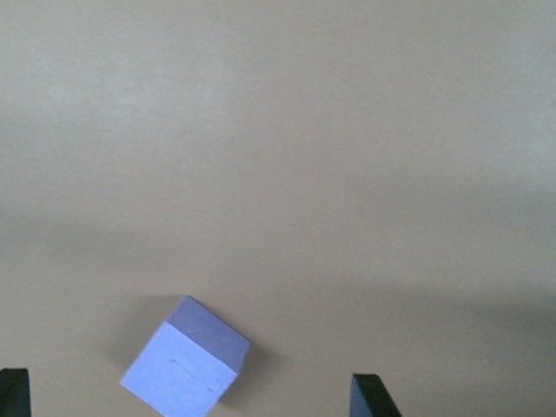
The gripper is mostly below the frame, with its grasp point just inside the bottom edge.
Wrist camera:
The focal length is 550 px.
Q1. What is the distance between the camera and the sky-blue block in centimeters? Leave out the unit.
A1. 37.1

